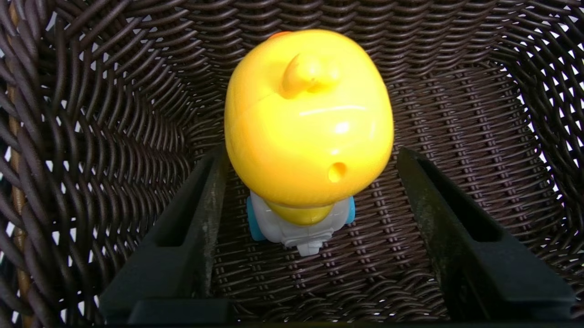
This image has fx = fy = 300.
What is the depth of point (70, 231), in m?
0.096
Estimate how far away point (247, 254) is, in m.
0.177
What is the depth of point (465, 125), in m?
0.202
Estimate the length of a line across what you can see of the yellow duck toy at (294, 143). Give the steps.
True size ≈ 4.6 cm
Opposite edges: (227, 150), (393, 133)
Apparent size = sqrt((393 - 227)^2 + (150 - 133)^2) = 167 px
